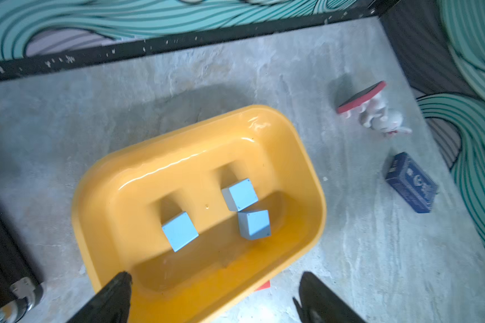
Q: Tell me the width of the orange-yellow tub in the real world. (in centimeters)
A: 16.5 cm
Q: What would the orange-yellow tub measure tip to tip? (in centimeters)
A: 24.7 cm
